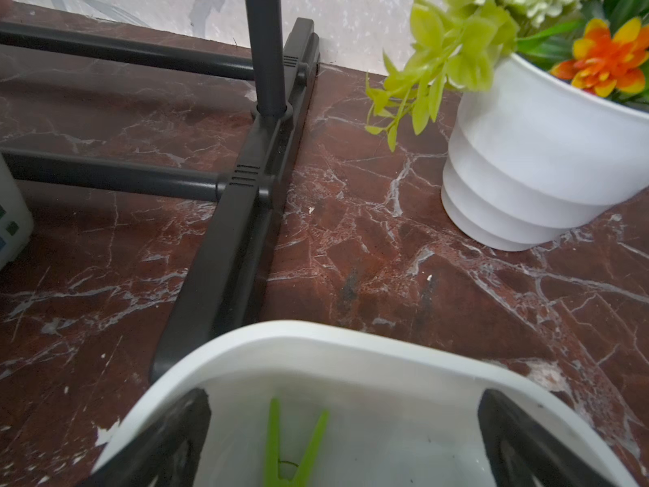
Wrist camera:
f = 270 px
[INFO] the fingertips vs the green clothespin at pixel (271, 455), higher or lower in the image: higher
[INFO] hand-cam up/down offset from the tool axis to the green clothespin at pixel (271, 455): down 4.4 cm
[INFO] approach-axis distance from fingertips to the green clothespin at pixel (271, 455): 0.6 cm
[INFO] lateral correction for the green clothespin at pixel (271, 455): left
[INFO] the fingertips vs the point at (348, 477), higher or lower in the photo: higher
